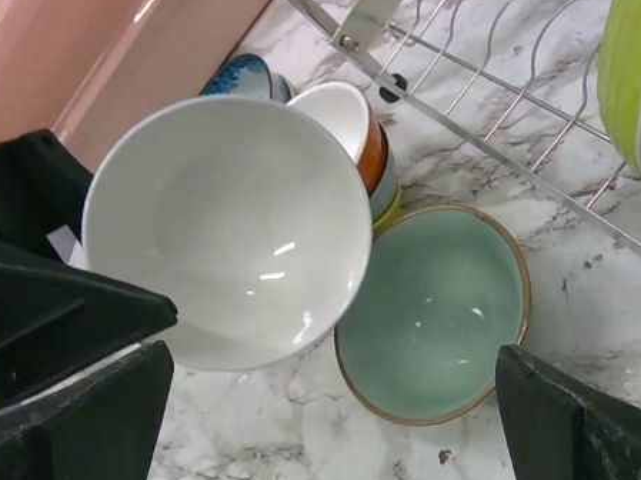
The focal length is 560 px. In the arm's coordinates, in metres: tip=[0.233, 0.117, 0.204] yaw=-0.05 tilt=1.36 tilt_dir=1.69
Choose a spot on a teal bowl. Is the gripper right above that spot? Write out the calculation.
Teal bowl: pixel (443, 299)
Going straight down, the gripper lands at: (583, 443)
Offset right in the image: about -0.065 m
Offset up in the image: about 0.093 m
Image right, in the arm's axes = (cos(yaw), sin(yaw)) = (cos(-0.05), sin(-0.05)) = (0.999, -0.050)
Image up, in the arm's axes = (-sin(yaw), cos(yaw)) = (0.050, 0.999)
Move = offset right * image right + offset up * image up = -0.065 * (0.999, -0.050) + 0.093 * (0.050, 0.999) = (-0.060, 0.096) m
Goal = tip + move = (0.233, 0.117) + (-0.060, 0.096) = (0.173, 0.213) m
Length of the move = sqrt((-0.060)^2 + 0.096^2) = 0.113 m
Lined up (within 0.02 m)? 0.113 >= 0.02, so no
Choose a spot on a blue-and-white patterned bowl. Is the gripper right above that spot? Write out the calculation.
Blue-and-white patterned bowl: pixel (247, 75)
Going straight down, the gripper lands at: (583, 443)
Offset right in the image: about -0.191 m
Offset up in the image: about 0.309 m
Image right, in the arm's axes = (cos(yaw), sin(yaw)) = (cos(-0.05), sin(-0.05)) = (0.999, -0.050)
Image up, in the arm's axes = (-sin(yaw), cos(yaw)) = (0.050, 0.999)
Move = offset right * image right + offset up * image up = -0.191 * (0.999, -0.050) + 0.309 * (0.050, 0.999) = (-0.175, 0.318) m
Goal = tip + move = (0.233, 0.117) + (-0.175, 0.318) = (0.058, 0.435) m
Length of the move = sqrt((-0.175)^2 + 0.318^2) = 0.363 m
Lined up (within 0.02 m)? 0.363 >= 0.02, so no
